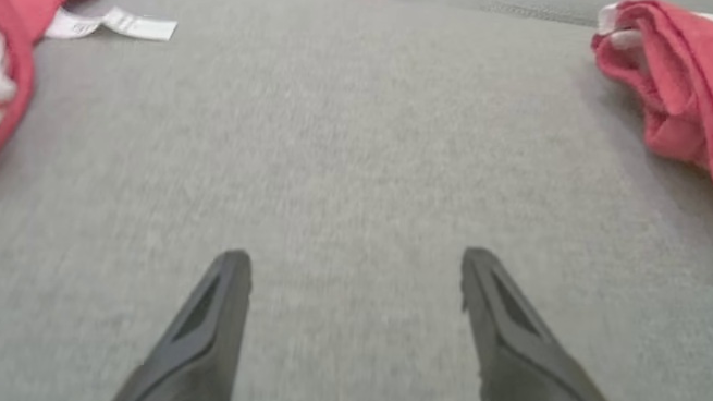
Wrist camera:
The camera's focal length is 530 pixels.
**Point (84, 90) closer than point (417, 277)? Answer yes or no.**
no

**How far is point (212, 326) from where the picture was taken? A rough figure will do.**
3 inches

**How far away does point (605, 333) sit from the point where this was shot? A rough figure will do.**
6 inches

**What's the range from the camera to point (661, 254)? A rough figure will do.**
8 inches

**Need depth of point (568, 19) from the camera. A rough figure will do.**
23 inches

**Report the point-to-point distance between point (513, 361) and point (84, 90). A rough figure will do.**
9 inches

**Measure point (605, 333) to point (568, 19), straight line. A rough figure will do.**
20 inches

**If I'm looking through this camera, how far away is point (513, 361)? A rough figure will do.**
3 inches

